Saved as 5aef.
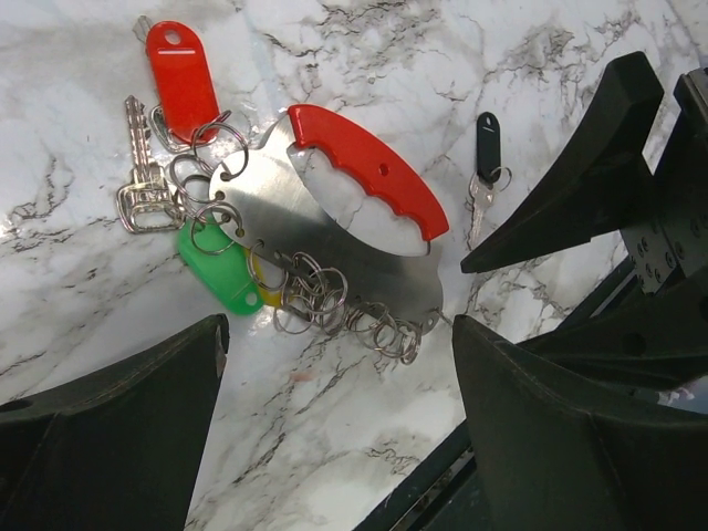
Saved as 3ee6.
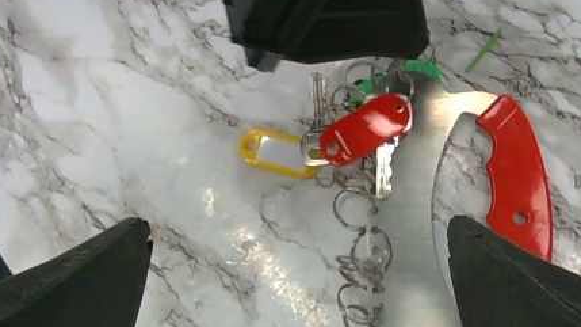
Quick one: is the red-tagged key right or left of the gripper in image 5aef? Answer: Left.
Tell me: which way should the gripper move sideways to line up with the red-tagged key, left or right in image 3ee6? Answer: Right.
